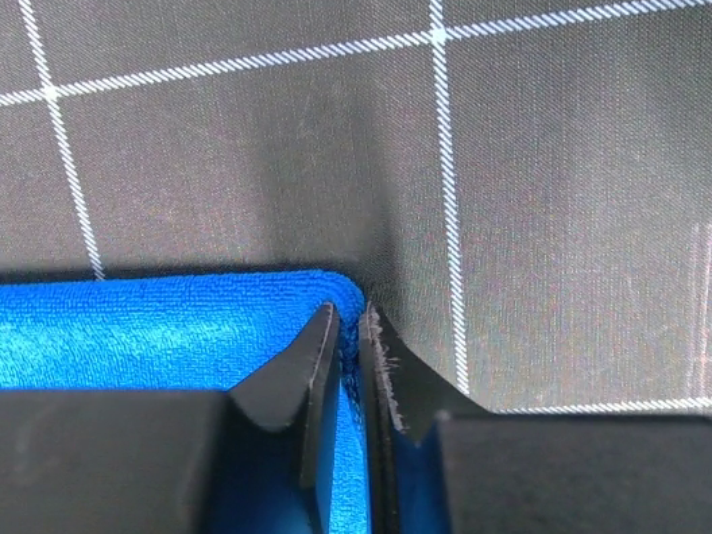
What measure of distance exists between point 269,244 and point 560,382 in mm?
93

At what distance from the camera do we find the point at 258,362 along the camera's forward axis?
5.94 inches

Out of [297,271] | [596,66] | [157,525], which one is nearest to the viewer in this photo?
[157,525]

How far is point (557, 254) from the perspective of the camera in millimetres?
141

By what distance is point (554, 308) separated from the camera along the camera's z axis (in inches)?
5.74

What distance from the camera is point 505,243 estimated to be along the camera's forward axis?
0.464 feet

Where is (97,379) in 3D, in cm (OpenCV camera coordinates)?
(-7.7, 3.4, 15.7)

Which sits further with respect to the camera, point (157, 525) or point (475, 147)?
point (475, 147)

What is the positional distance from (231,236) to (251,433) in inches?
4.37

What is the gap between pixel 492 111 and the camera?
13.1cm

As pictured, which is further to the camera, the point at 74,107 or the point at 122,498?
the point at 74,107

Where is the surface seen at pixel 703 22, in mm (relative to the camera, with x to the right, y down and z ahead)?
(81, -57, 120)

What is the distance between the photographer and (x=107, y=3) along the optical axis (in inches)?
5.18

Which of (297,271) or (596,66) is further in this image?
(297,271)

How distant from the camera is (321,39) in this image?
0.425 ft

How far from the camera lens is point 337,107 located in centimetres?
13.4

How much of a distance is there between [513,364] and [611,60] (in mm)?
84

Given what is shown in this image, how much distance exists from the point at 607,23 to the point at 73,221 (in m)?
0.151

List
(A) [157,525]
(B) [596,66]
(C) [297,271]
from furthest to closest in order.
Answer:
(C) [297,271]
(B) [596,66]
(A) [157,525]

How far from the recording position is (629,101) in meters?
0.127

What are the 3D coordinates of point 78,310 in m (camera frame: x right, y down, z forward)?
(-0.079, 0.013, 0.151)

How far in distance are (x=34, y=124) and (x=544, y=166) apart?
5.42 inches

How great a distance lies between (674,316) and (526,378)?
43 millimetres
